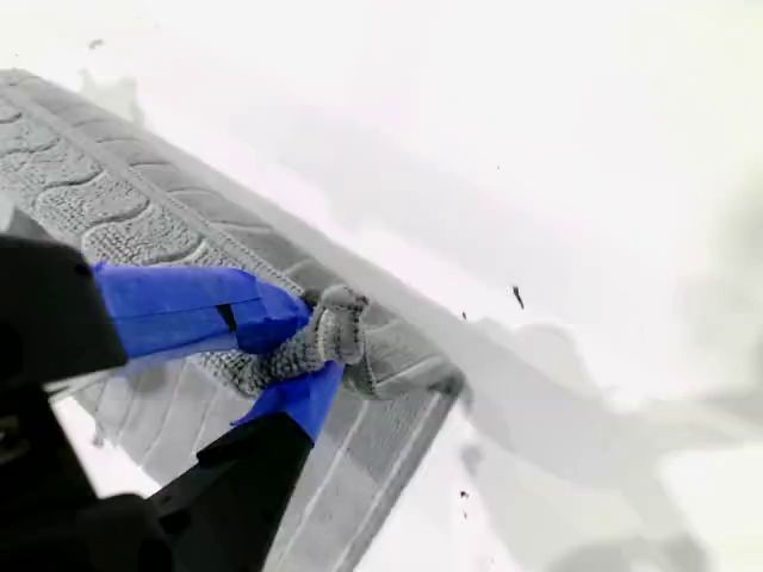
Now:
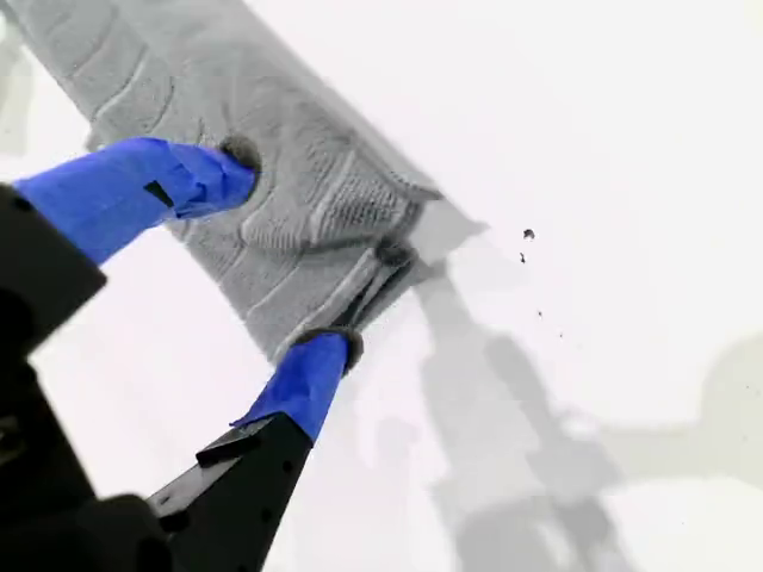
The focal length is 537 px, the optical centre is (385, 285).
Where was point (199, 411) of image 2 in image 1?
out of view
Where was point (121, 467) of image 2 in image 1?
out of view
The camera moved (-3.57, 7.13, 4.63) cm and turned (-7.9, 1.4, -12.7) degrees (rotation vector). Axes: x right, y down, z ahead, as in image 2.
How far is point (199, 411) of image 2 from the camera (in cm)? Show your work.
In image 1: out of view, so can't triangulate
Estimated depth ≈ 27.1 cm
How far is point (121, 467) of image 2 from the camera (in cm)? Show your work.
In image 1: out of view, so can't triangulate
Estimated depth ≈ 31.8 cm
